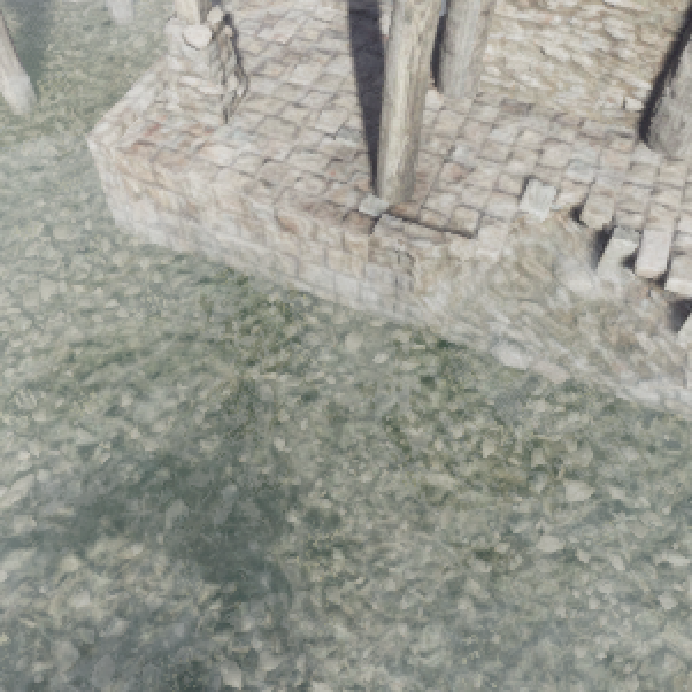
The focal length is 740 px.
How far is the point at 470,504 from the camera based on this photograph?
306 inches

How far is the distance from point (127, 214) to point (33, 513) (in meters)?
3.87

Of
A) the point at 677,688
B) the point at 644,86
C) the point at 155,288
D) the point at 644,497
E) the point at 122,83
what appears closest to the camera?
the point at 677,688

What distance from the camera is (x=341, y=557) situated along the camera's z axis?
297 inches

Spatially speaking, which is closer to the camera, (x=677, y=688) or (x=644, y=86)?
(x=677, y=688)

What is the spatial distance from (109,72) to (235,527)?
781cm

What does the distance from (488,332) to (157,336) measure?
3974 millimetres

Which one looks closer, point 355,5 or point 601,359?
point 601,359

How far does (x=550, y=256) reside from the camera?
346 inches

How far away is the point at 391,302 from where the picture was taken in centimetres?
867

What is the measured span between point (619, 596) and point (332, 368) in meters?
3.74

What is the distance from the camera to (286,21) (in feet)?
32.0

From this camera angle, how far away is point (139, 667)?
7106mm

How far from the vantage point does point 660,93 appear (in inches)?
316

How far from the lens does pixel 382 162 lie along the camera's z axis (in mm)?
7672

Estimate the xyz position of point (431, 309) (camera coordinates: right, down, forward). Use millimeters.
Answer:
(994, -463, 8579)

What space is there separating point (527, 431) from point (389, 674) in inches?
110

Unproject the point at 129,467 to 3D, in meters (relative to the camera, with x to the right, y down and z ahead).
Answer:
(-2.33, 1.28, 8.14)

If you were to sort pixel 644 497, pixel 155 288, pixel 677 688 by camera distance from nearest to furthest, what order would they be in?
pixel 677 688
pixel 644 497
pixel 155 288

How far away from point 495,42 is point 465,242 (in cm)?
275

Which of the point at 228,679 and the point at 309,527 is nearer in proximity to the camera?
the point at 228,679

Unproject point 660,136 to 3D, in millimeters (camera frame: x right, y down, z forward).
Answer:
(3667, -2458, 8337)

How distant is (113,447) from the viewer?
827 centimetres
